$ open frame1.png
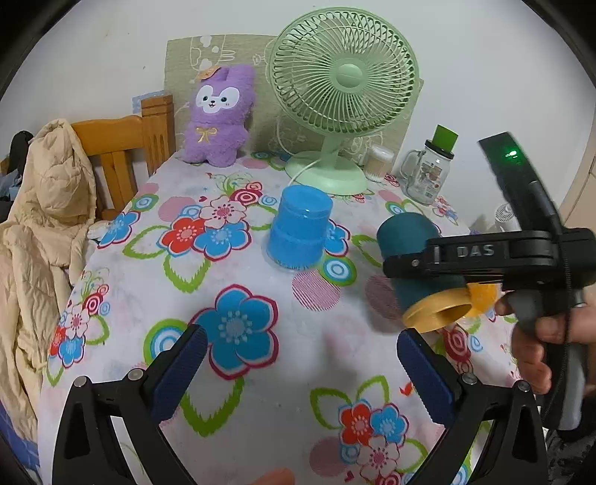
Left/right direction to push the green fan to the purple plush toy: left.
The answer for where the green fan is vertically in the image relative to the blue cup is up.
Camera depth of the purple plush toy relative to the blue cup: farther.
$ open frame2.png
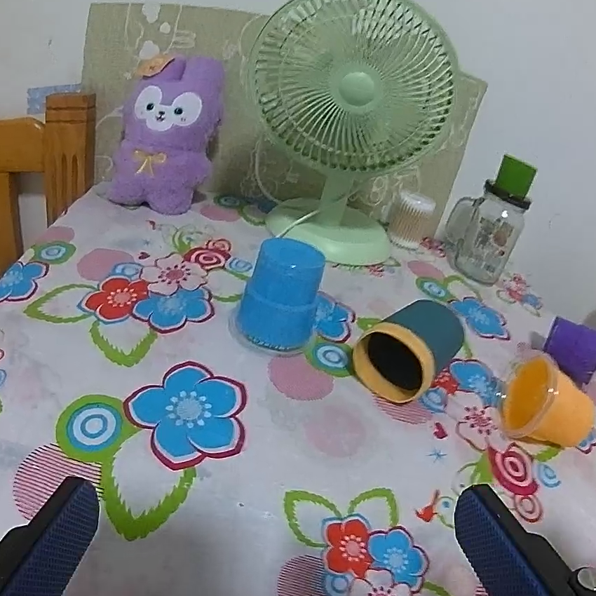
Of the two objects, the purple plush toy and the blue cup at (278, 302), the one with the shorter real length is the blue cup.
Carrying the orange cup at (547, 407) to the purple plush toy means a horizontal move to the left in the frame.
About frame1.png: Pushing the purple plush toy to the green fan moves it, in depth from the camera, closer
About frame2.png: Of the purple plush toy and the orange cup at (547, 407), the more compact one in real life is the orange cup.
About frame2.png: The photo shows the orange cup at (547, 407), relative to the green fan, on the right.
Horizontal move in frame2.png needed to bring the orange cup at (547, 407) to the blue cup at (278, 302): left.
